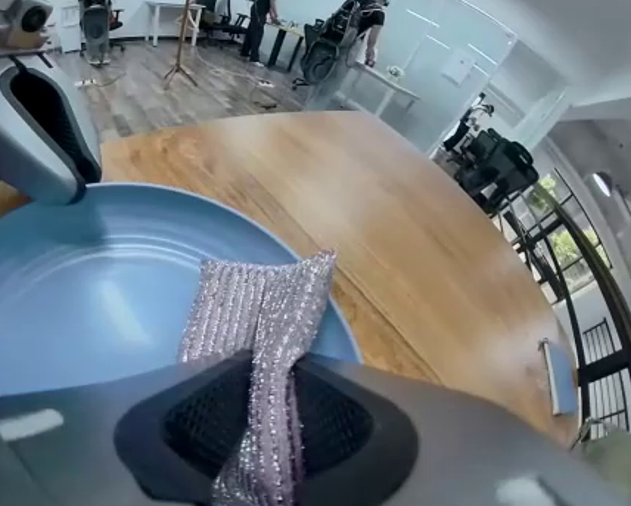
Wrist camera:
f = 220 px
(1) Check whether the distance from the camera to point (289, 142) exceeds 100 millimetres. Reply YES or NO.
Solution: YES.
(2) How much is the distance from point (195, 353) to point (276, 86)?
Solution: 3476 millimetres.
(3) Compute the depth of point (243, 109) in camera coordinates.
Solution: 1877 millimetres.
